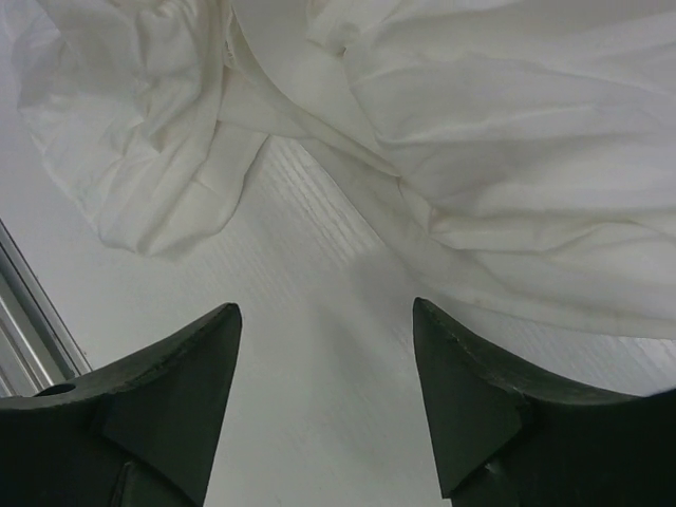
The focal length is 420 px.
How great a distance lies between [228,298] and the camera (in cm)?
22.9

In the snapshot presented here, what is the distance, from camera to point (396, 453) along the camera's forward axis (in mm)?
204

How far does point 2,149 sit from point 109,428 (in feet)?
1.014

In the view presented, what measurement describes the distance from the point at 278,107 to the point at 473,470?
174 mm

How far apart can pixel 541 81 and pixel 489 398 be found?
134 millimetres

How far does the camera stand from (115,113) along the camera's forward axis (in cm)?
24.0

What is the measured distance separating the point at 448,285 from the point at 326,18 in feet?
0.406

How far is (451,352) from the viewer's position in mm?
98

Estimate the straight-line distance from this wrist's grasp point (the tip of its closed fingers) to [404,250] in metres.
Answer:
0.055

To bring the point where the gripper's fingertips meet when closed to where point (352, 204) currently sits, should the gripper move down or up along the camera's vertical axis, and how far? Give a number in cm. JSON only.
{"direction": "up", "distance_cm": 4.3}

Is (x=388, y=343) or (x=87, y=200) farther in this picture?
(x=87, y=200)

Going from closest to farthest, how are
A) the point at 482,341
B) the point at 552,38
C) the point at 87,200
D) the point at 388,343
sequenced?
the point at 482,341 → the point at 552,38 → the point at 388,343 → the point at 87,200

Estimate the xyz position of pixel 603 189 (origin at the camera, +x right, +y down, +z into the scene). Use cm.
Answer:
(9.9, -2.5, 15.6)

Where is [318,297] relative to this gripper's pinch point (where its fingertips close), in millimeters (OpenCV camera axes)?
(-6, 1, 59)

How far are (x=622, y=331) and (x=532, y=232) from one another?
1.99 inches

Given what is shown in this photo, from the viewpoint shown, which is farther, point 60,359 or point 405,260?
point 60,359

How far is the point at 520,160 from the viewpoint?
164 mm

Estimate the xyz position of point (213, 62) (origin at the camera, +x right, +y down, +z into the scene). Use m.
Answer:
(-0.064, -0.098, 0.209)

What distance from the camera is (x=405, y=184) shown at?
0.585ft

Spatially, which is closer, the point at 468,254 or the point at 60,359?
the point at 468,254

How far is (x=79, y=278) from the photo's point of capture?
0.272 metres

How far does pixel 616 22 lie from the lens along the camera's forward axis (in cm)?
14.8

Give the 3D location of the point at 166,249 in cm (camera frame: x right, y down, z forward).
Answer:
(-10.1, -0.4, 24.2)

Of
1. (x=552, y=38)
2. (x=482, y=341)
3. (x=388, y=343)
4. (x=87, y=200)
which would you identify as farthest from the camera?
(x=87, y=200)

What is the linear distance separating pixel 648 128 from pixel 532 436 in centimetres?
14.3

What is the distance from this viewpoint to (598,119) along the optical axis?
15.4cm

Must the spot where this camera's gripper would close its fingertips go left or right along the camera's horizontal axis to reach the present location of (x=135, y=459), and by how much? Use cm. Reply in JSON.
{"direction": "left", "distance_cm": 3.1}
